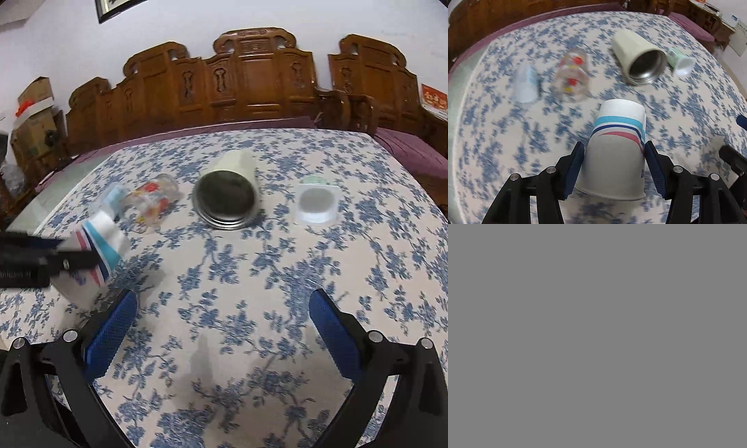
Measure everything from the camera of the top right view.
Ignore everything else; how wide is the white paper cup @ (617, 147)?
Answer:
around 4.8 cm
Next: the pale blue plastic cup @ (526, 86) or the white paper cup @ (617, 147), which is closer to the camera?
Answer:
the white paper cup
